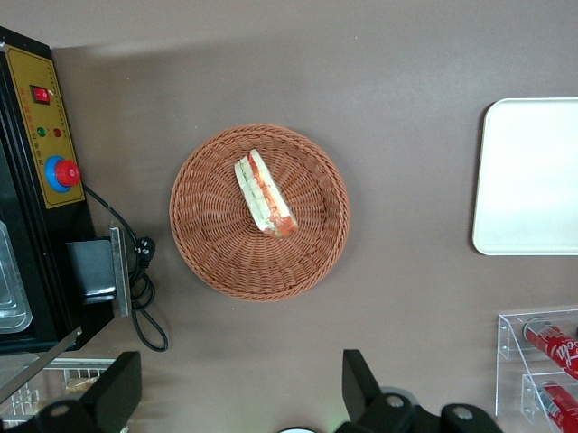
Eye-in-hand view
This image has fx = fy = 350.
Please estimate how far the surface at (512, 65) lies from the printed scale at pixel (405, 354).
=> I don't see the printed scale anywhere in the frame.
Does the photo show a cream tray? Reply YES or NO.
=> YES
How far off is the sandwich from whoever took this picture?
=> Somewhere near 20.8 inches.
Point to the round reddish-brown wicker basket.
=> (218, 262)
